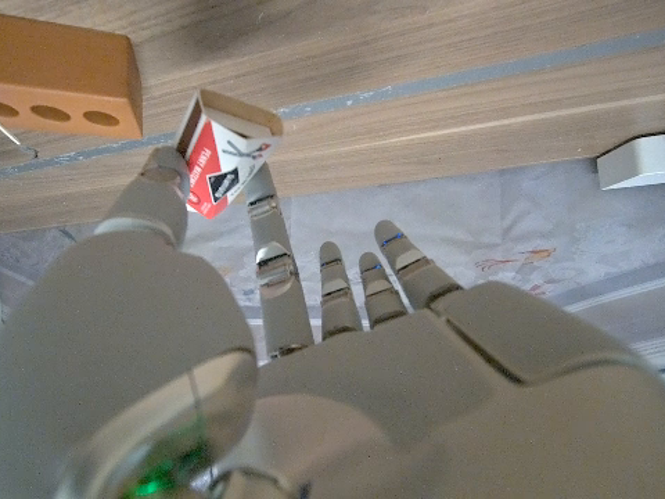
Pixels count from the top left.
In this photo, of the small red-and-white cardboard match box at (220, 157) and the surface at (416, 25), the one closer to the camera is the small red-and-white cardboard match box at (220, 157).
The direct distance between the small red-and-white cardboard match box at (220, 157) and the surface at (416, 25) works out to 0.161 m.
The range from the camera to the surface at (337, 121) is 0.312 m.
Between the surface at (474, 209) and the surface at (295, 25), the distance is 0.429 m.
